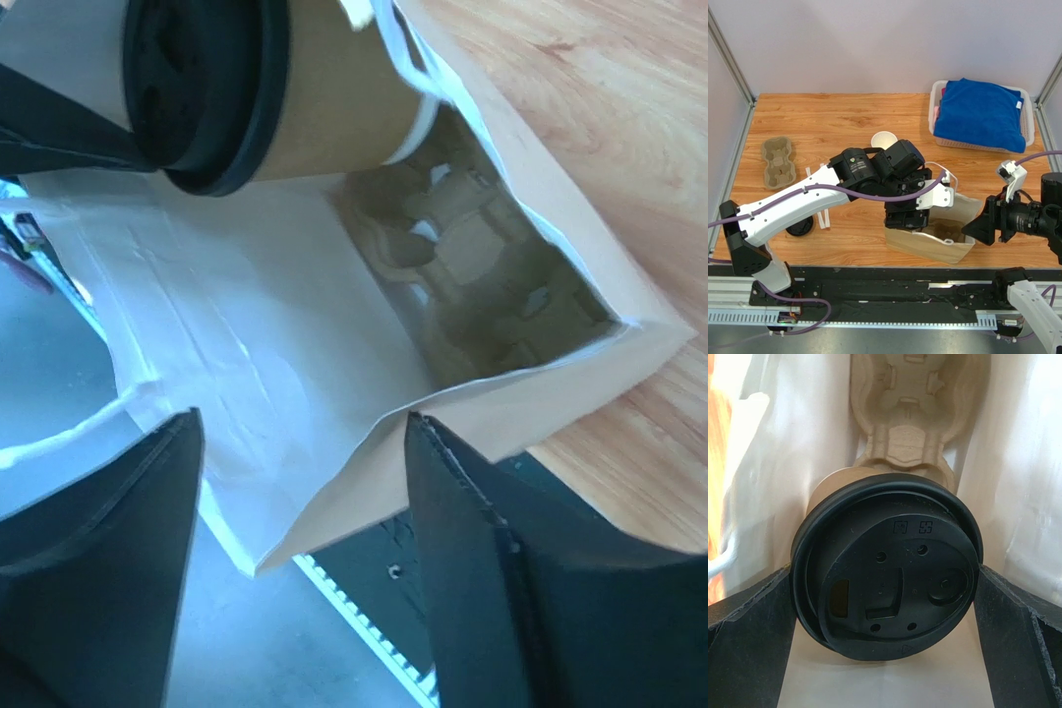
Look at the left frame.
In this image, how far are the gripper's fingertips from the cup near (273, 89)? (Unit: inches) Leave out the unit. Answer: 4.1
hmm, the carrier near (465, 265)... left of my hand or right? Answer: right
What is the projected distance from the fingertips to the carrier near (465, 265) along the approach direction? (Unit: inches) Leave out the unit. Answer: 7.1
